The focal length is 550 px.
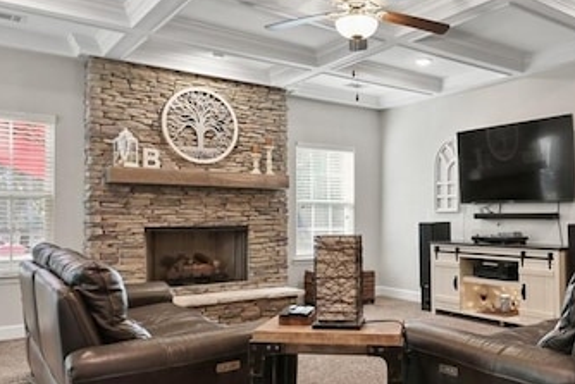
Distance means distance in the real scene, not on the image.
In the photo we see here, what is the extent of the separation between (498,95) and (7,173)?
4830 millimetres

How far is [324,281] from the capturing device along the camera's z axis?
2201 mm

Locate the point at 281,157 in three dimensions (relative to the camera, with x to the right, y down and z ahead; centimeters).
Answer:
(-3, -40, 651)

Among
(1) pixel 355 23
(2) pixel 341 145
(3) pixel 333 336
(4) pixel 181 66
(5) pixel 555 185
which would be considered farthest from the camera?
(2) pixel 341 145

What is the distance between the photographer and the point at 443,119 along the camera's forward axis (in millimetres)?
6465

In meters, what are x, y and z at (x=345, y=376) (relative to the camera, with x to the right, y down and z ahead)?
(0.40, 1.24, 3.65)

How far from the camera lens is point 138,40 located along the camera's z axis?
498 cm

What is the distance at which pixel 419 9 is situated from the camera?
4.14 m

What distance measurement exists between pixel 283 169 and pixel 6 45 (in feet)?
9.34

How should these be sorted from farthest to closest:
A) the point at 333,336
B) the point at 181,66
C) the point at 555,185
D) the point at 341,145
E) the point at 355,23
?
the point at 341,145
the point at 181,66
the point at 555,185
the point at 355,23
the point at 333,336

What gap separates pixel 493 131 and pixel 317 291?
4.09 meters

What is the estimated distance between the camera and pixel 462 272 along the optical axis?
18.2ft

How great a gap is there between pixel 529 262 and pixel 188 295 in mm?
3368

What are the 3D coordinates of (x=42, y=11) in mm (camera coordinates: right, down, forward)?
(-1729, -1306, 4374)

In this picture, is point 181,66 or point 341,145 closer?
point 181,66

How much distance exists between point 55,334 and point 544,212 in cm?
444

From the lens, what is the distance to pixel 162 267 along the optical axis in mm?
5979

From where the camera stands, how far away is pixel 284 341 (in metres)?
2.08

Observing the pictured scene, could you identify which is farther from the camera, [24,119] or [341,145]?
[341,145]

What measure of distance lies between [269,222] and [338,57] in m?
2.12

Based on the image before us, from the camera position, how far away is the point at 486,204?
227 inches

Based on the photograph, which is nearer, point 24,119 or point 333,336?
point 333,336

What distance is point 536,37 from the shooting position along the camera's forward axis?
186 inches
